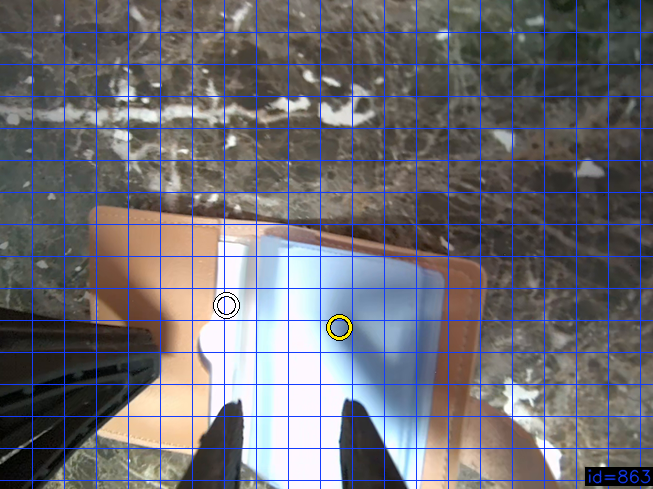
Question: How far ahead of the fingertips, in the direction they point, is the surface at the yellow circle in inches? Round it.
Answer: 2 inches.

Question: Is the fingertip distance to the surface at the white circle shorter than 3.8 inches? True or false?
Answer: True.

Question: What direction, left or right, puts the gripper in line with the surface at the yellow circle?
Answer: Right.

